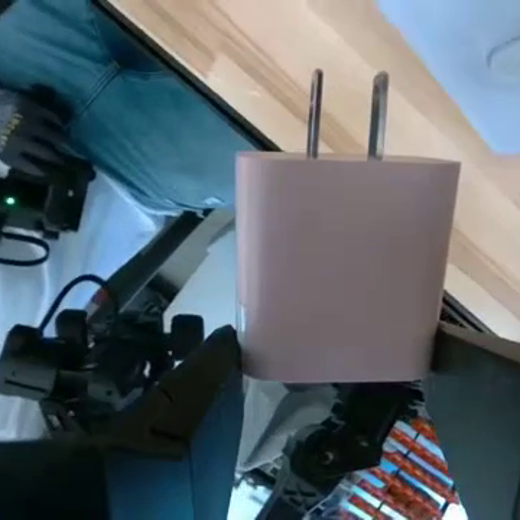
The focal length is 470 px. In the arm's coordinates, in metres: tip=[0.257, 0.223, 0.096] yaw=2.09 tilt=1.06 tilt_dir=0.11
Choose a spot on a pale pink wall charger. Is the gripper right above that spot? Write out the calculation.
Pale pink wall charger: at (345, 260)
Where the gripper would land: (318, 341)
Offset right in the image ≈ -0.005 m, after correcting for the viewing angle (in raw pixels, the point is right of the landing spot)
Offset up in the image ≈ 0.011 m
Image right, in the arm's axes = (cos(yaw), sin(yaw)) = (cos(2.09), sin(2.09)) = (-0.496, 0.868)
Image up, in the arm's axes = (-sin(yaw), cos(yaw)) = (-0.868, -0.496)
Move = offset right × image right + offset up × image up = -0.005 × (-0.496, 0.868) + 0.011 × (-0.868, -0.496) = (-0.007, -0.010) m
Goal = tip + move = (0.257, 0.223) + (-0.007, -0.010) = (0.250, 0.213) m
Distance to move = √((-0.007)² + (-0.010)²) = 0.012 m
Lined up (within 0.02 m)? 0.012 < 0.02, so yes
